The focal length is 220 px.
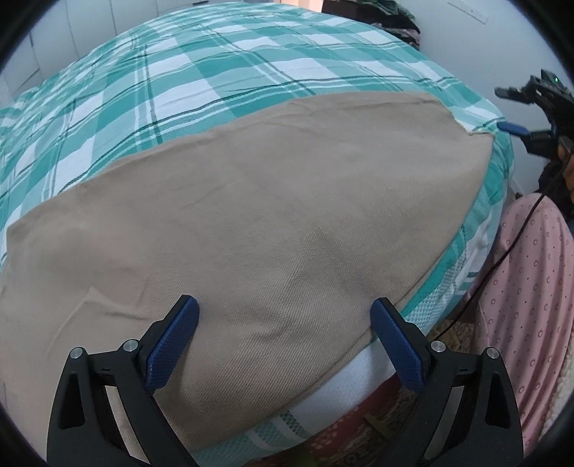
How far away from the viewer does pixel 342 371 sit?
0.096 metres

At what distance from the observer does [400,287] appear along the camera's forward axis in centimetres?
10.9

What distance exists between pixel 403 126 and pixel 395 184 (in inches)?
4.56

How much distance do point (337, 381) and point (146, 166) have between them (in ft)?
0.694

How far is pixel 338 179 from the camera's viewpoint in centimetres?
14.2

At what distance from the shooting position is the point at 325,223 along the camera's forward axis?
121 mm

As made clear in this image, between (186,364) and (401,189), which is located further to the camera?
(401,189)

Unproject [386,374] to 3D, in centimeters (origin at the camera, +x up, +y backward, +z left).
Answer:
(-8.5, -10.8, -6.3)

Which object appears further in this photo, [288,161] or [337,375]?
[288,161]

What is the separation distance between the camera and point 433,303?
12.3cm

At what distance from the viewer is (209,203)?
0.137 metres

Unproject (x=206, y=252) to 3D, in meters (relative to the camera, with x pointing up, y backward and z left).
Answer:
(-0.008, -0.118, 0.043)

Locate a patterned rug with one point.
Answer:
(359, 438)

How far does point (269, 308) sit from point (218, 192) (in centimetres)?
8.5

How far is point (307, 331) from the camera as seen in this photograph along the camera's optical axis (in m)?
0.095

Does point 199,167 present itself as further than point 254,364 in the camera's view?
Yes

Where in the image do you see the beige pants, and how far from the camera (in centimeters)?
[251,223], 12.6 centimeters

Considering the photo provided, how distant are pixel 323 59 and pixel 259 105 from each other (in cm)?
20.7

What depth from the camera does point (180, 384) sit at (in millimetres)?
82
